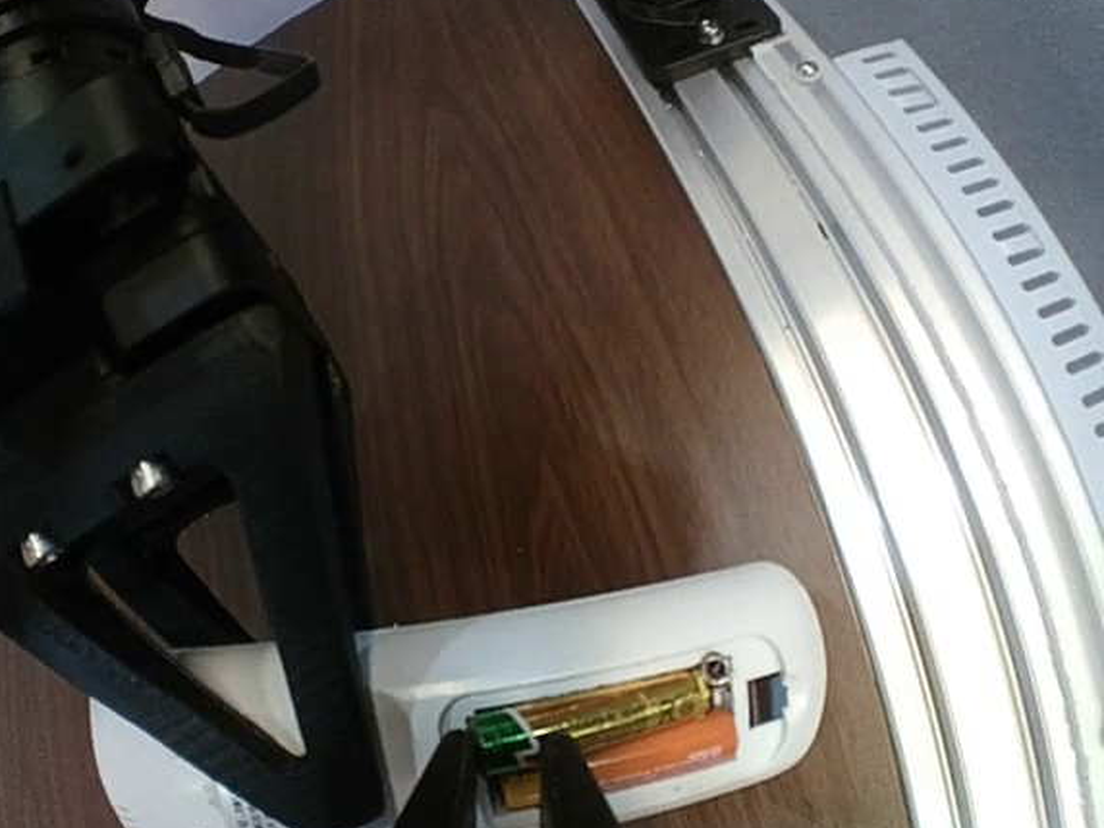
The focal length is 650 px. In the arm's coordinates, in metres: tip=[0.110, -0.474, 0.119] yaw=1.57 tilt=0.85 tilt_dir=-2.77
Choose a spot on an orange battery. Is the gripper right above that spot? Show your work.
Orange battery: at (686, 745)
Going straight down, the gripper lands at: (509, 759)
Offset right in the image ≈ 0.025 m
Offset up in the image ≈ 0.000 m
Image right, in the arm's axes = (cos(yaw), sin(yaw)) = (cos(1.57), sin(1.57)) = (0.001, 1.000)
Image up, in the arm's axes = (-sin(yaw), cos(yaw)) = (-1.000, 0.001)
Move = offset right × image right + offset up × image up = 0.025 × (0.001, 1.000) + 0.000 × (-1.000, 0.001) = (0.000, 0.025) m
Goal = tip + move = (0.110, -0.474) + (0.000, 0.025) = (0.110, -0.449) m
Length of the move = √(0.000² + 0.025²) = 0.025 m
Lined up (within 0.02 m)? 0.025 ≥ 0.02, so no
